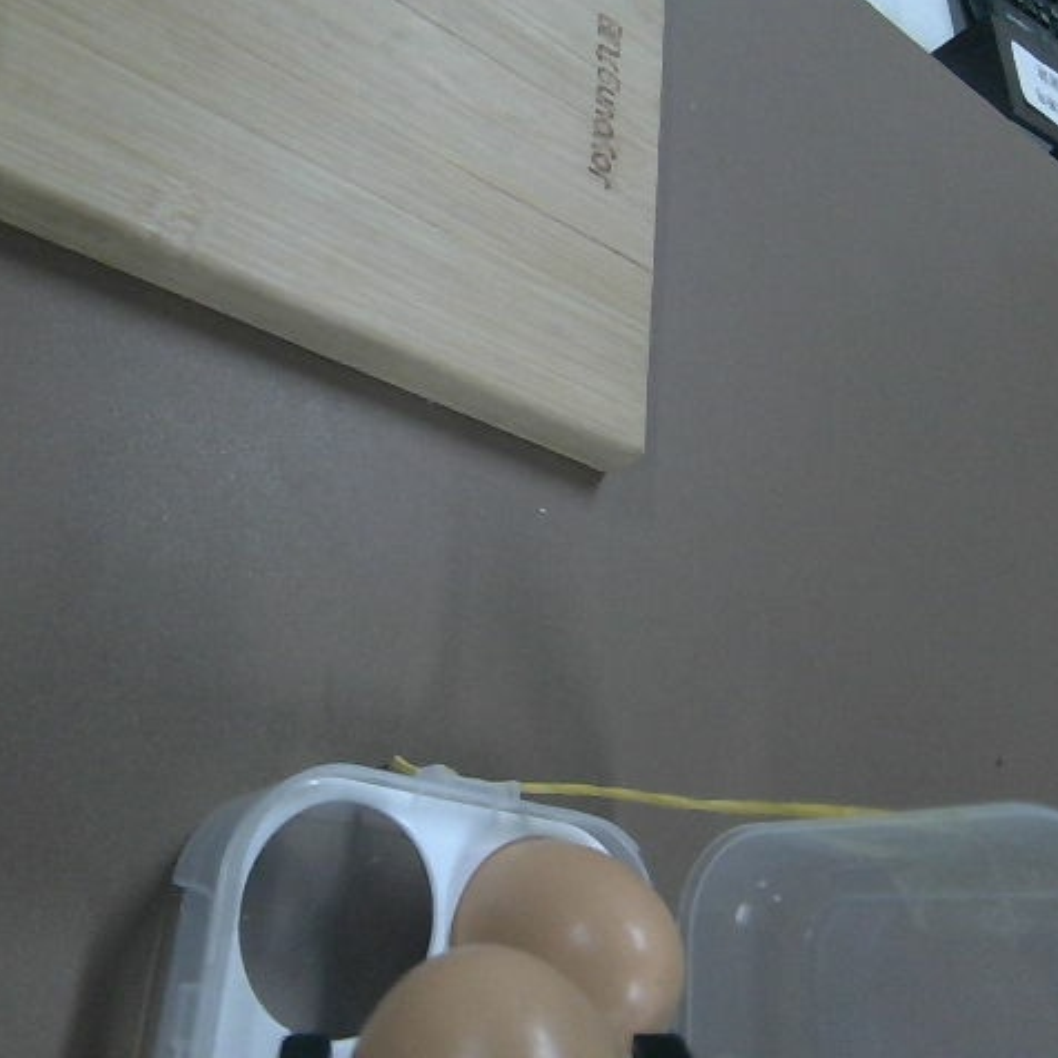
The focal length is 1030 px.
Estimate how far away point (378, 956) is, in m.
0.23
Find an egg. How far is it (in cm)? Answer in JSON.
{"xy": [554, 901], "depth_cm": 20.0}
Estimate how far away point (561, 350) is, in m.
0.29
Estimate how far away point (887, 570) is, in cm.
37.0
